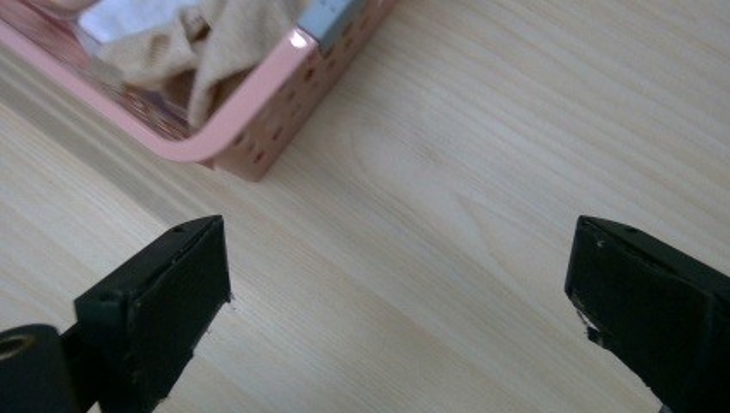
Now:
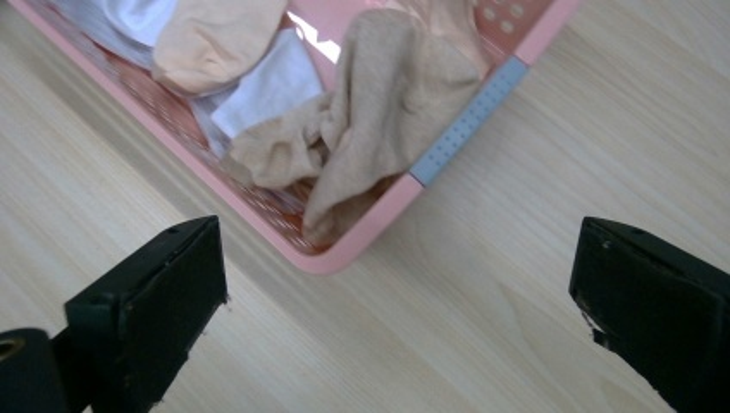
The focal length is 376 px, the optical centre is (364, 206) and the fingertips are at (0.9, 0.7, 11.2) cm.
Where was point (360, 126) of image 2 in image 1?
out of view
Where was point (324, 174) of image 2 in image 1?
[202, 53]
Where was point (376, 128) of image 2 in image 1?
out of view
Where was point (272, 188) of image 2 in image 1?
[149, 86]
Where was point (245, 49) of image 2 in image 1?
out of view
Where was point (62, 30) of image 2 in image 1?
out of view
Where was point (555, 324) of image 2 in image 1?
[526, 233]
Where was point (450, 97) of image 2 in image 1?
out of view
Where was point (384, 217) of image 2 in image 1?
[268, 81]
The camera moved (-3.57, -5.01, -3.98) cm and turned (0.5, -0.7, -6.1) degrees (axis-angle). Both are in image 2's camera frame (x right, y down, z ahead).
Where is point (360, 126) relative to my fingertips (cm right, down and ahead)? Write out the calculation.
Match in image 1: out of view, so can't triangulate
Depth by eye: about 19.0 cm
Right of the camera = (x - centre x) * depth / focal length = (360 - 364) * 19.0 / 376 = -0.2 cm
Down from the camera = (y - centre y) * depth / focal length = (126 - 206) * 19.0 / 376 = -4.0 cm
From the fingertips = (right, down, depth) - fingertips = (-0.2, -4.0, 19.0) - (0.9, 0.7, 11.2) = (-1.1, -4.7, 7.8) cm
Between the fingers? no
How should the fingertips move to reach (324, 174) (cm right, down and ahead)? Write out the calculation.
Match in image 1: (202, 53)
Lens distortion: small
Corrected for the turn = (202, 53) rotated by (-0.5, 0.7, 6.1) degrees = (225, 42)
Shift in y = 42 - 174 = -132 px
Pixels from centre = 42 - 206 = -164 px
Depth = (focal length * move down - pixels from centre * move ahead) / shift = (376 * (-5.01) - (-164) * (-3.98)) / (-132) = (-1883.76 - 652.72) / (-132) = -2536.48 / (-132) = 19.2 cm
Right of the camera = (x - centre x) * depth / focal length = (324 - 364) * 19.2 / 376 = -2.0 cm
Down from the camera = (y - centre y) * depth / focal length = (174 - 206) * 19.2 / 376 = -1.6 cm
From the fingertips = (right, down, depth) - fingertips = (-2.0, -1.6, 19.2) - (0.9, 0.7, 11.2) = (-2.9, -2.3, 8.0) cm
Between the fingers? no
